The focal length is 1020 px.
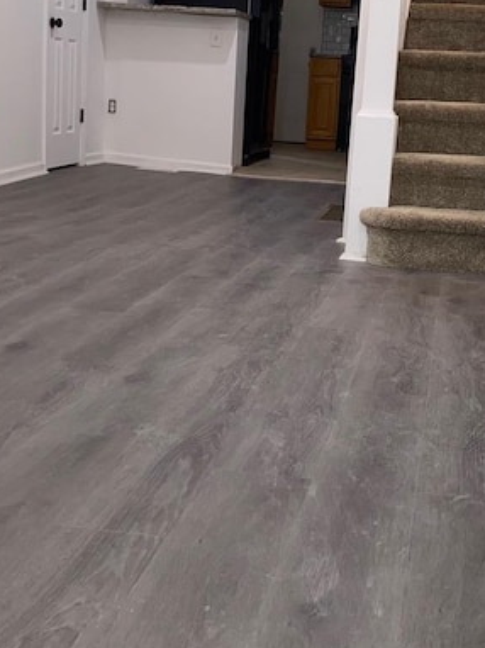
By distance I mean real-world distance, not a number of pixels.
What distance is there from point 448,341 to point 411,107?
1.56 metres

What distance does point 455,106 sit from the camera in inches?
160

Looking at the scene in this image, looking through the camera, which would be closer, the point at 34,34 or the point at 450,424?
the point at 450,424

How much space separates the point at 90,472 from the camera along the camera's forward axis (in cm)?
186

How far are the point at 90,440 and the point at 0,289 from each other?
4.26 feet

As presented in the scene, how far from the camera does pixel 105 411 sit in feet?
7.13

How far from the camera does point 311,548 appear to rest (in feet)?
5.32

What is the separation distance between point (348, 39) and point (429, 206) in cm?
638

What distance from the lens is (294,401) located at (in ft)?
7.53

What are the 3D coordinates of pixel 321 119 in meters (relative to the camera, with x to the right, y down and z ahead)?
(0.77, -2.00, 9.82)

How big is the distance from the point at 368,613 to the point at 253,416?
0.79m

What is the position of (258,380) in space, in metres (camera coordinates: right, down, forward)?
(0.04, 0.13, 2.43)

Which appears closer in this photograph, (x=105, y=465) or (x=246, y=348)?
(x=105, y=465)

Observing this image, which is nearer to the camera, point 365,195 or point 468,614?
point 468,614

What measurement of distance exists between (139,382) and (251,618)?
40.3 inches

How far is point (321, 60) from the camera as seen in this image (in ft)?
31.9

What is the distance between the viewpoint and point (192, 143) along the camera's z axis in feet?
22.7

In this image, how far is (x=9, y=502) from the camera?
5.67 feet

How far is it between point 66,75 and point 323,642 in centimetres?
555

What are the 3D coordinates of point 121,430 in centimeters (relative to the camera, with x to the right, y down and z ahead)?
(-24, 21, 207)

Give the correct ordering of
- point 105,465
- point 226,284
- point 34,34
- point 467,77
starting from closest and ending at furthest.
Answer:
point 105,465, point 226,284, point 467,77, point 34,34

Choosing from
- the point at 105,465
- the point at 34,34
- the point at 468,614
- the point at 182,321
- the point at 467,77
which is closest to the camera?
the point at 468,614

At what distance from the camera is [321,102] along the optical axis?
977 cm
